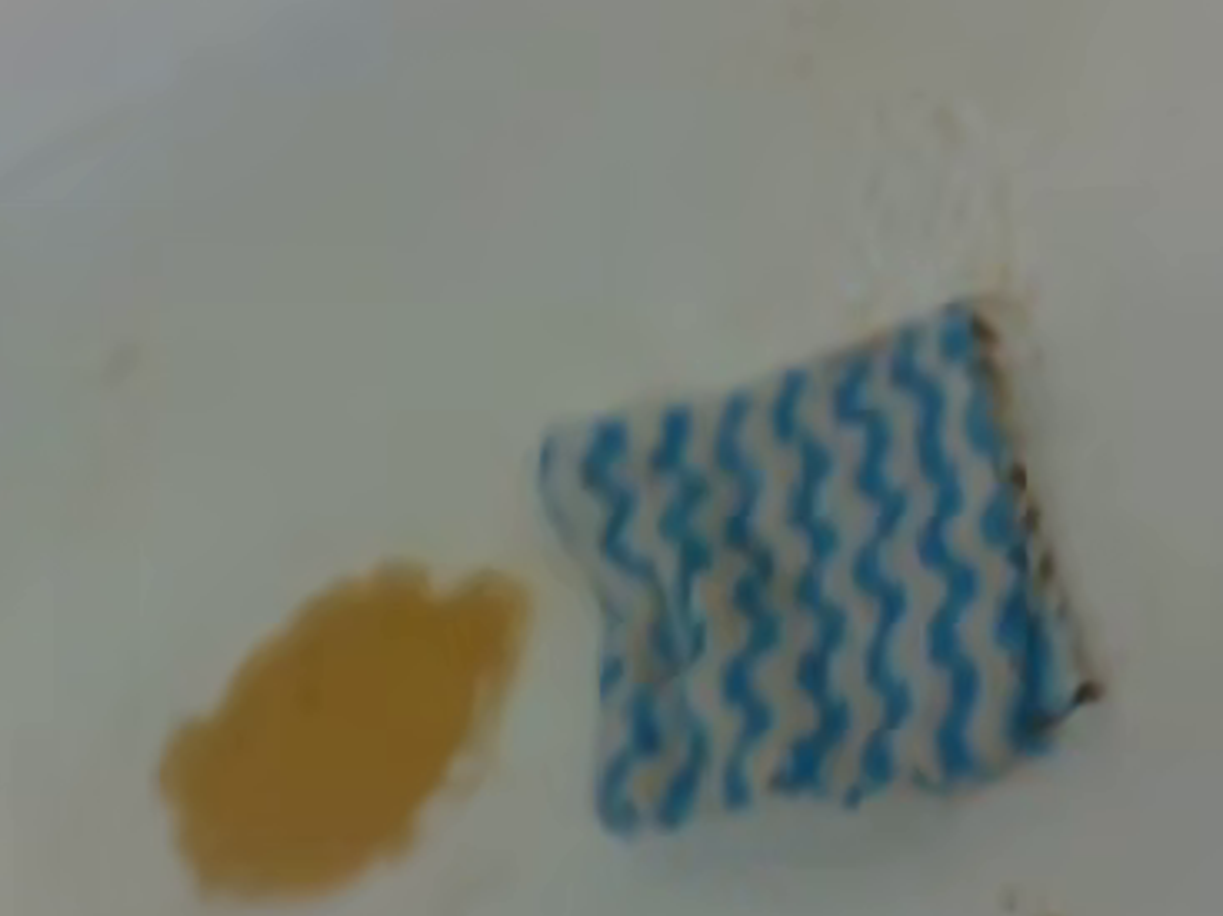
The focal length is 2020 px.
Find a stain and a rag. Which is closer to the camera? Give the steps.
Stain: pixel (338, 731), depth ≈ 45.4 cm
Rag: pixel (828, 584), depth ≈ 38.0 cm
Depths: 38.0 < 45.4
Closer: rag
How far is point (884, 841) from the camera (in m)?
0.37
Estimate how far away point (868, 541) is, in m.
0.38
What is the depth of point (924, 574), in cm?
37.1
